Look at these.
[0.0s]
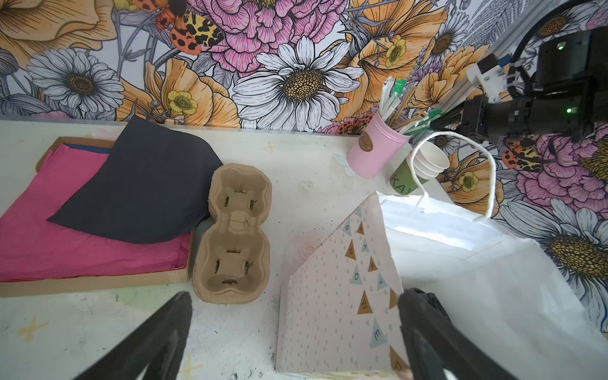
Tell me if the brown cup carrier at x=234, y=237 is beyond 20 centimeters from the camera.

Yes.

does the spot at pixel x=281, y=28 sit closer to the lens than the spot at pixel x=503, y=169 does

Yes.

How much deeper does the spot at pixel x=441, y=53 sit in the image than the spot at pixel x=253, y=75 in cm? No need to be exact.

12

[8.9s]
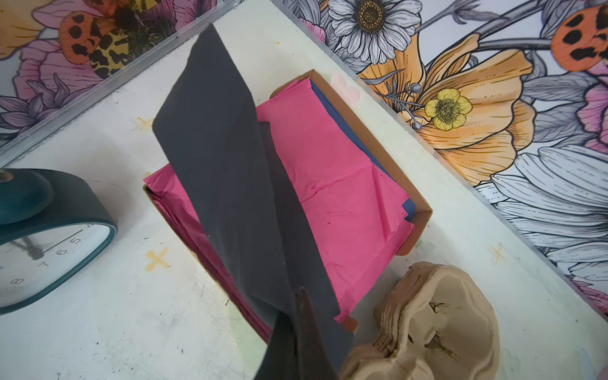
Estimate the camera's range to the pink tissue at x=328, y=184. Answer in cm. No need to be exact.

23

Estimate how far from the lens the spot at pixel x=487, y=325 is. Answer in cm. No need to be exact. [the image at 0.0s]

25

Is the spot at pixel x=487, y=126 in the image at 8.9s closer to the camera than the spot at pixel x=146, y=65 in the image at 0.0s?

Yes.

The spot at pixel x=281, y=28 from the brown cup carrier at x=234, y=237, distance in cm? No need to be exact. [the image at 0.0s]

39

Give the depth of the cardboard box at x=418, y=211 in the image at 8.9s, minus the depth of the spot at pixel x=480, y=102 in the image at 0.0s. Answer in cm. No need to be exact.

-12

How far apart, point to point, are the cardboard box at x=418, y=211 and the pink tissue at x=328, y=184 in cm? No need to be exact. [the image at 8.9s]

12

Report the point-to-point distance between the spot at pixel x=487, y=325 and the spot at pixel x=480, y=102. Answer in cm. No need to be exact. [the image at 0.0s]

33

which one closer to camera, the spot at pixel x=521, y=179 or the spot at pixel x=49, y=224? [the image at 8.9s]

spot at pixel x=49, y=224

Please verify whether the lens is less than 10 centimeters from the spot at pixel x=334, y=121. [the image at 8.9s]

No.

